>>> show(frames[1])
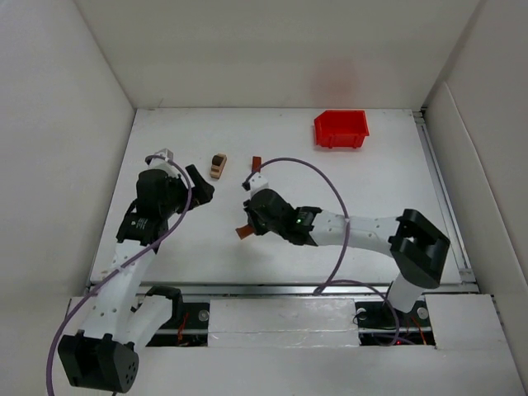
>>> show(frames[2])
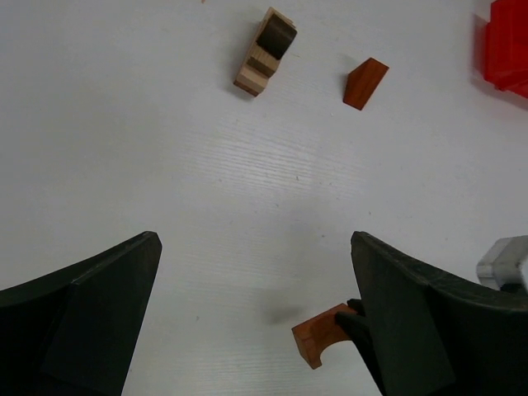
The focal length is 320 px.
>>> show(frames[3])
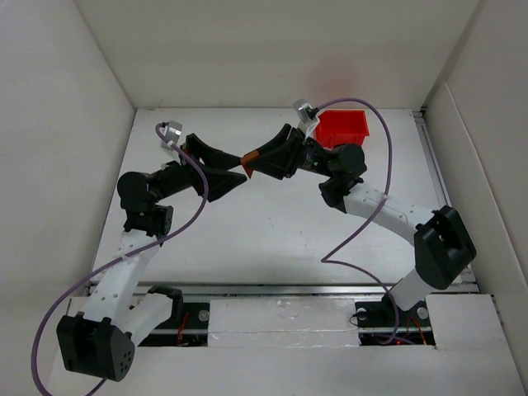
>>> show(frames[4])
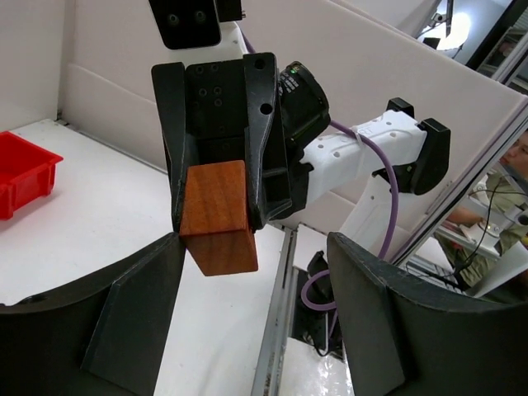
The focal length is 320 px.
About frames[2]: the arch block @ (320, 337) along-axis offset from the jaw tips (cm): 0.9
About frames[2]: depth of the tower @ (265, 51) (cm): 32.0
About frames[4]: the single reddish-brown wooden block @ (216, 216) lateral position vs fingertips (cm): left: 1.6
